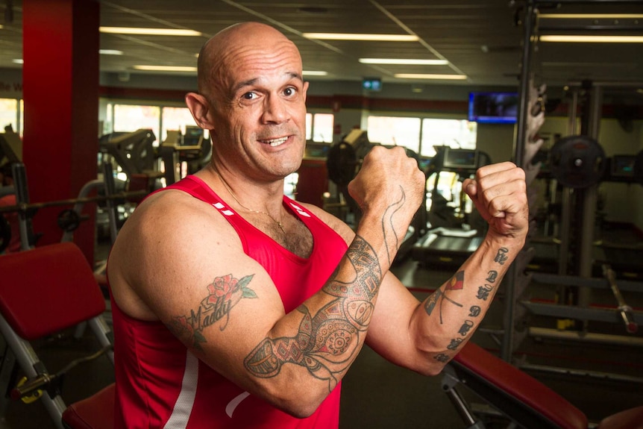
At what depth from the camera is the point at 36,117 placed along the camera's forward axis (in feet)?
16.7

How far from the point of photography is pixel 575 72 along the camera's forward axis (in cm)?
954

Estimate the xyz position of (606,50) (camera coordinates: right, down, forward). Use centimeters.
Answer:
(332, -191, 725)

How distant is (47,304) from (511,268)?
2.07 metres

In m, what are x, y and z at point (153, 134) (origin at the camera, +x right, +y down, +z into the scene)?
(-1.63, -0.77, 6.04)

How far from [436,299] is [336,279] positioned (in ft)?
1.28

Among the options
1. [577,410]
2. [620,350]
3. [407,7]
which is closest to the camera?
[577,410]

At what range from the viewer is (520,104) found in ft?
9.90

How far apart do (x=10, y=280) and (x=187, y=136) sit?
25.0ft

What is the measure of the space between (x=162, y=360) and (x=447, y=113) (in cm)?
1188

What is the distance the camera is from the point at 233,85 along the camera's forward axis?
1123mm

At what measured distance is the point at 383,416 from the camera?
3.02m

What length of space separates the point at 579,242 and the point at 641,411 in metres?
3.13

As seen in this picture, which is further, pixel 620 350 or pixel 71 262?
pixel 620 350

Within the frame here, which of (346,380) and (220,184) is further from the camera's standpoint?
(346,380)

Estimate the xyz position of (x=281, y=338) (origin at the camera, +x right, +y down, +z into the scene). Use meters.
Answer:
(-0.06, 0.18, 0.91)

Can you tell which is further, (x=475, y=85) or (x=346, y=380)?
(x=475, y=85)

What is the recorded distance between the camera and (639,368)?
3.93 m

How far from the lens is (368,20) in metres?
5.81

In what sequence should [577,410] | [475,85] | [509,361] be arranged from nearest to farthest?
1. [577,410]
2. [509,361]
3. [475,85]

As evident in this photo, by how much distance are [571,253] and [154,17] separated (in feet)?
14.4

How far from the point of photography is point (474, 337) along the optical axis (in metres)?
4.30

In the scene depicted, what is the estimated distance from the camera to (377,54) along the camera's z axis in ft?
26.9
